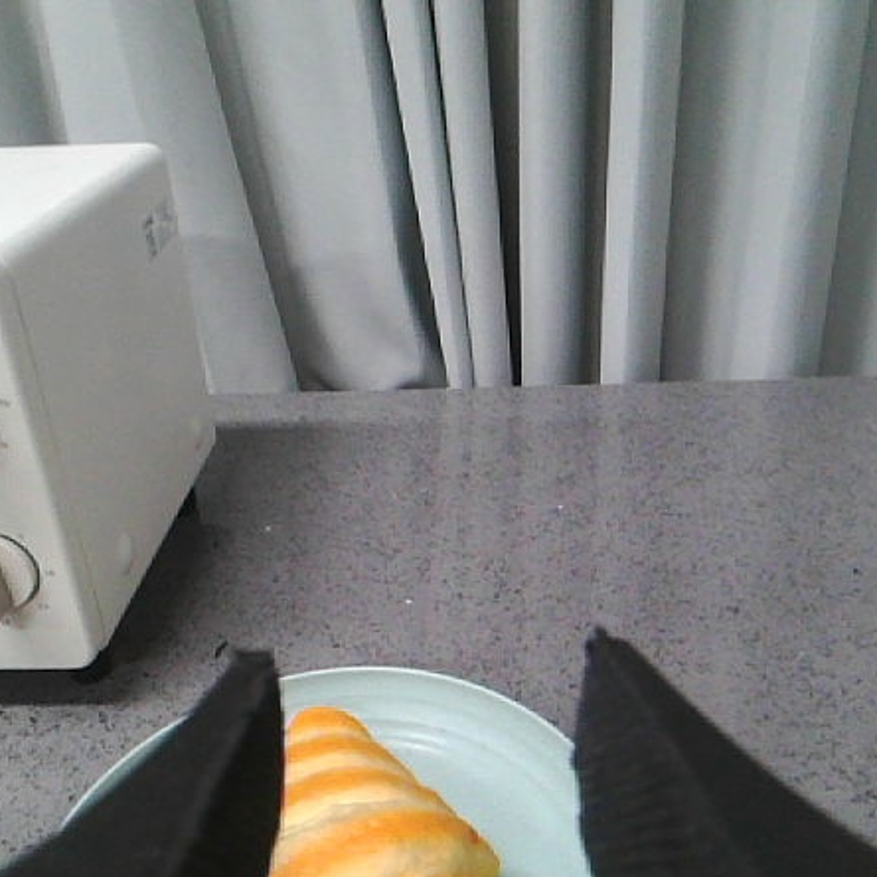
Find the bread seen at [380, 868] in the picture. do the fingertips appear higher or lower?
higher
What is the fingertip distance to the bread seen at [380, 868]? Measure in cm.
20.0 cm
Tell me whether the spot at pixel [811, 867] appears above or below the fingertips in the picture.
below
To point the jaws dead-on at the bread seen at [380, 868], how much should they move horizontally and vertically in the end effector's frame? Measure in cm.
left 1.6 cm / down 14.9 cm
